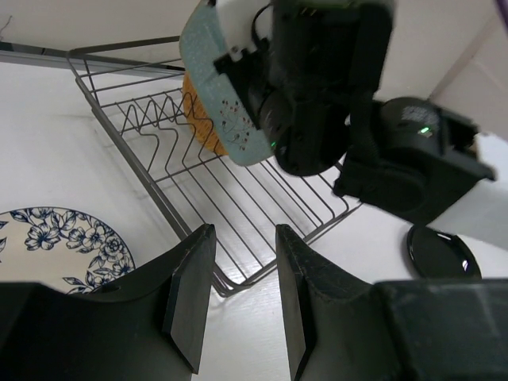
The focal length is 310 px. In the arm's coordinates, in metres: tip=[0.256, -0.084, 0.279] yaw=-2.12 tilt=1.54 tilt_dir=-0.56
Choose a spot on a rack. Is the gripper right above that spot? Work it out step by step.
Rack: at (196, 186)
Going straight down, the gripper lands at: (183, 345)
Gap right in the picture ≈ -0.011 m (measured in the arm's xy plane; from this camera angle, the point appears right of the landing spot)
Gap up in the picture ≈ 0.227 m
Picture right, in the arm's axes = (cos(yaw), sin(yaw)) = (cos(-2.12), sin(-2.12)) = (-0.522, -0.853)
Picture up, in the arm's axes = (-sin(yaw), cos(yaw)) = (0.853, -0.522)
Move = gap right · picture right + gap up · picture up = -0.011 · (-0.522, -0.853) + 0.227 · (0.853, -0.522) = (0.199, -0.109) m
Target = tip + move = (0.256, -0.084) + (0.199, -0.109) = (0.455, -0.193) m
Length of the move = √(0.199² + (-0.109)²) = 0.227 m
Lined up (within 0.02 m)? 0.227 ≥ 0.02, so no
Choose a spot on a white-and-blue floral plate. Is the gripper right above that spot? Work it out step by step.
White-and-blue floral plate: at (64, 249)
Going straight down, the gripper lands at: (183, 345)
Gap right in the picture ≈ -0.156 m
Gap up in the picture ≈ 0.096 m
Picture right, in the arm's axes = (cos(yaw), sin(yaw)) = (cos(-2.12), sin(-2.12)) = (-0.522, -0.853)
Picture up, in the arm's axes = (-sin(yaw), cos(yaw)) = (0.853, -0.522)
Move = gap right · picture right + gap up · picture up = -0.156 · (-0.522, -0.853) + 0.096 · (0.853, -0.522) = (0.163, 0.083) m
Target = tip + move = (0.256, -0.084) + (0.163, 0.083) = (0.419, -0.001) m
Length of the move = √(0.163² + 0.083²) = 0.183 m
Lined up (within 0.02 m)? 0.183 ≥ 0.02, so no
